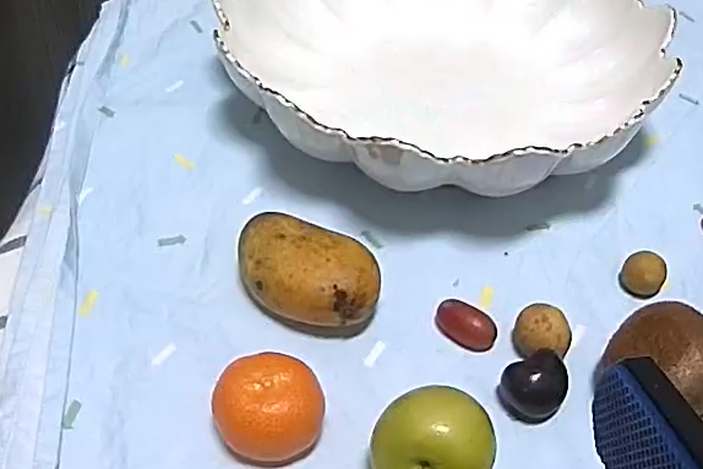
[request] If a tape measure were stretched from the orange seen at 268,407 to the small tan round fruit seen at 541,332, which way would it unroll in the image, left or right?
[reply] right
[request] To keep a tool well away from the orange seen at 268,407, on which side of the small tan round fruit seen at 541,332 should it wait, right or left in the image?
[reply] right
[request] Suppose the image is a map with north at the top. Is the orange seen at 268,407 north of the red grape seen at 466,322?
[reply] no
